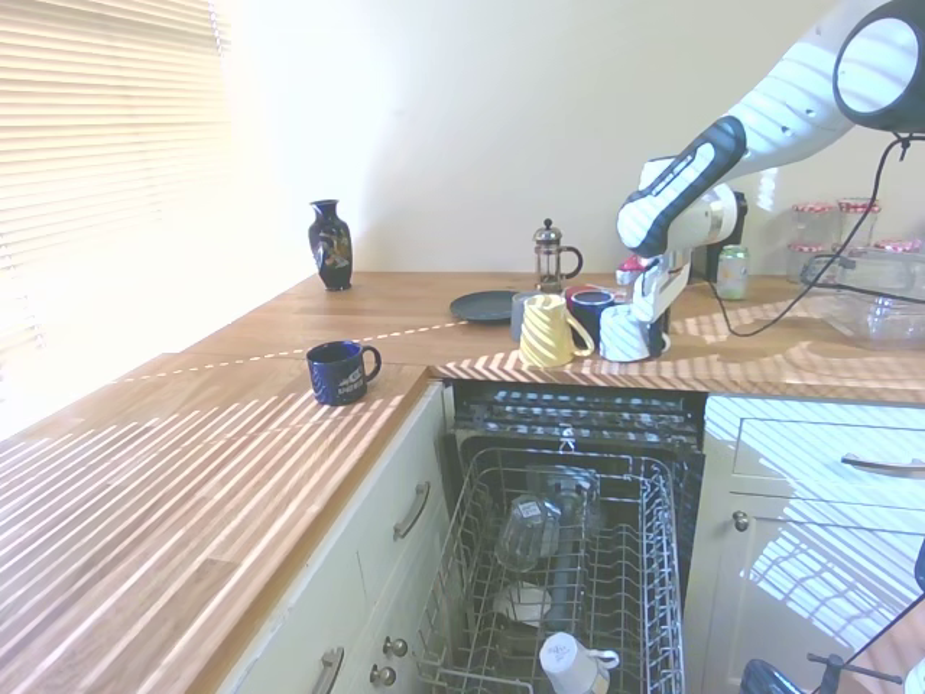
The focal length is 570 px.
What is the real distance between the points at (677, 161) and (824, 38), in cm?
20.3
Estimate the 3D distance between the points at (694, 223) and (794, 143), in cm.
19.3
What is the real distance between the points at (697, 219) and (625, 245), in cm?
10.5
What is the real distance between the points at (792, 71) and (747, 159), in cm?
9.9
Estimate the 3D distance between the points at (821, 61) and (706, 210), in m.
0.27
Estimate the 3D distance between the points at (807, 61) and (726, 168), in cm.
13.3
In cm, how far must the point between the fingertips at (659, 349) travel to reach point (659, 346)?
1.6
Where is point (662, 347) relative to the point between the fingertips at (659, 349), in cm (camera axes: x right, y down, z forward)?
0.0, -0.3, -1.6
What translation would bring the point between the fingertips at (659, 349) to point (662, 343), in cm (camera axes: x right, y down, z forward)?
-0.2, -1.1, -2.2
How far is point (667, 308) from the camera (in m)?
1.02
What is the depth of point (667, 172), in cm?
75.5
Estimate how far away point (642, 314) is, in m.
0.95
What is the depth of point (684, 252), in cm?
94.7
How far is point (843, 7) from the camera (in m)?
0.54
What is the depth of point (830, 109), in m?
0.59
